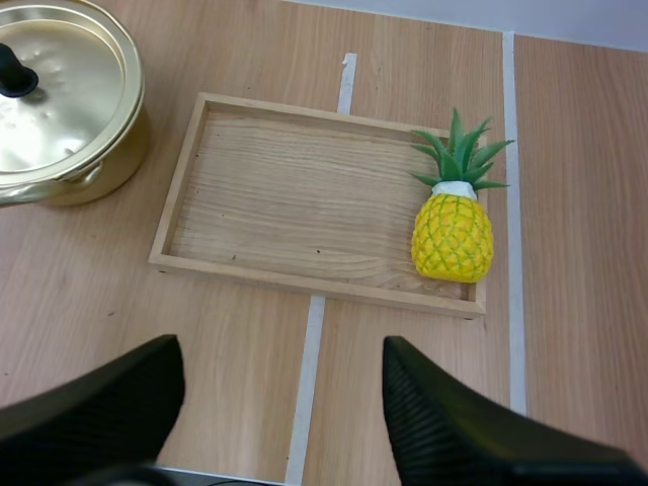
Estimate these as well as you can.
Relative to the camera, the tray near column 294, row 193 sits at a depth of 0.34 metres.
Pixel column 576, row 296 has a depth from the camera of 0.33 metres.
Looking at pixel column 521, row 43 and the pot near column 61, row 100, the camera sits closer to the pot near column 61, row 100.
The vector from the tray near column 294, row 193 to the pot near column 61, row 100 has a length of 0.18 metres.
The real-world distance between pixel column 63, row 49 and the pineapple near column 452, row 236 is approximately 0.32 metres.
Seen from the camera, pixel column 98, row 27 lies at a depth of 0.30 metres.
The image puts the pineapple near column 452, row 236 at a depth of 0.28 metres.
